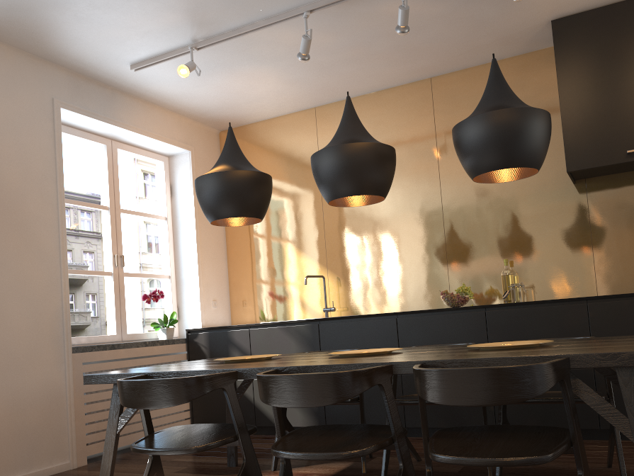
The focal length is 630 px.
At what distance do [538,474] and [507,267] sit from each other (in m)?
1.90

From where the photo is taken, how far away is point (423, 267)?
5111 millimetres

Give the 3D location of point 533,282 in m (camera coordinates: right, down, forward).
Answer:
(1.63, 0.33, 4.71)

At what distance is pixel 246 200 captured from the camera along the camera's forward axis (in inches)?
126

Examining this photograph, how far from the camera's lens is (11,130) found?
13.4 feet

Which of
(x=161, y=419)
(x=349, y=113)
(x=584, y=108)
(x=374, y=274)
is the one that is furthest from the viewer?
(x=374, y=274)

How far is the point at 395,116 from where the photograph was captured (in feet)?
17.6

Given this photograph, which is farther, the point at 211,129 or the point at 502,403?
the point at 211,129

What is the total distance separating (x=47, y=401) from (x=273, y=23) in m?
2.84

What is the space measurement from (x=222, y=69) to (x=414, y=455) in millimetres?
3073

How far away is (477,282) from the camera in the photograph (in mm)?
4898

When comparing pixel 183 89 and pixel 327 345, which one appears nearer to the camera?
pixel 327 345

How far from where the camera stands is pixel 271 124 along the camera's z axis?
5919mm

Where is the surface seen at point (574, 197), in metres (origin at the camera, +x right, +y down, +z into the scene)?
(1.89, -0.30, 4.64)

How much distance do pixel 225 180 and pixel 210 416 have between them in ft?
8.71

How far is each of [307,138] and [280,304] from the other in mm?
1519

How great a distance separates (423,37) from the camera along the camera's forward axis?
4.51 m

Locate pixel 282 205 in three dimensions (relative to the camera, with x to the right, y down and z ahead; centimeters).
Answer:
(-31, -29, 579)

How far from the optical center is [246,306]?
5.87m

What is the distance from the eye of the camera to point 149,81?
490 cm

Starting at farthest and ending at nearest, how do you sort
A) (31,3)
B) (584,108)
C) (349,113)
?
(584,108) → (31,3) → (349,113)

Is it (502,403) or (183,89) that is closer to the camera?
(502,403)

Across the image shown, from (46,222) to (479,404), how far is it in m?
3.36
